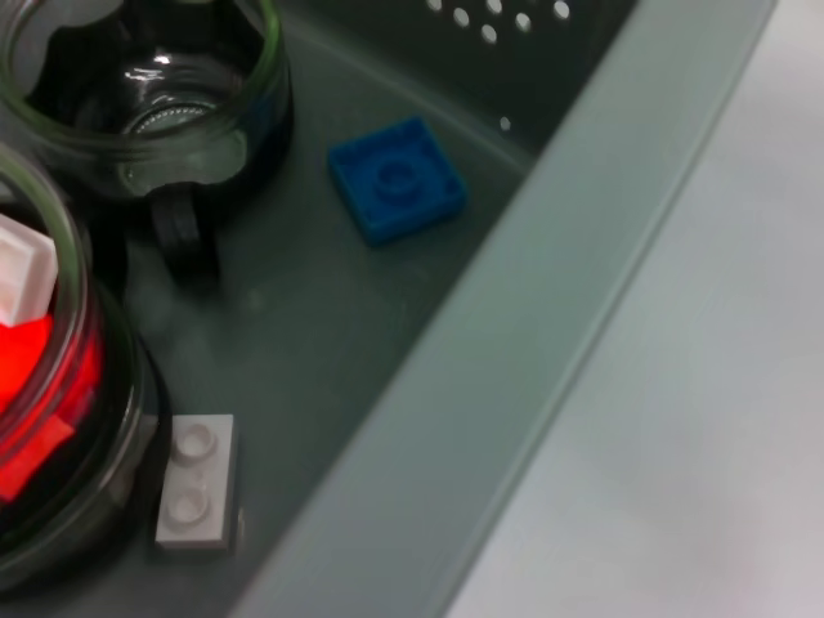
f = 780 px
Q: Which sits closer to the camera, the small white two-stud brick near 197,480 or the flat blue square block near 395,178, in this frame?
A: the small white two-stud brick
